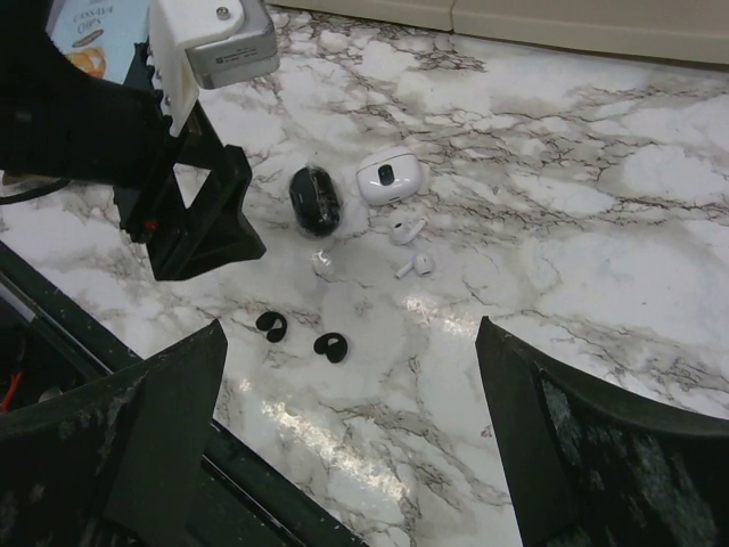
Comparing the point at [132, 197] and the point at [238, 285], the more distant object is the point at [238, 285].
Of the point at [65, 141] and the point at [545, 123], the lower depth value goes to the point at [65, 141].
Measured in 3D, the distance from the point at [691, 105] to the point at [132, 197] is 15.5 in.
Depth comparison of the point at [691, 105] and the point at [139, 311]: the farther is the point at [139, 311].
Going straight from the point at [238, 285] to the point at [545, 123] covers 11.6 in.
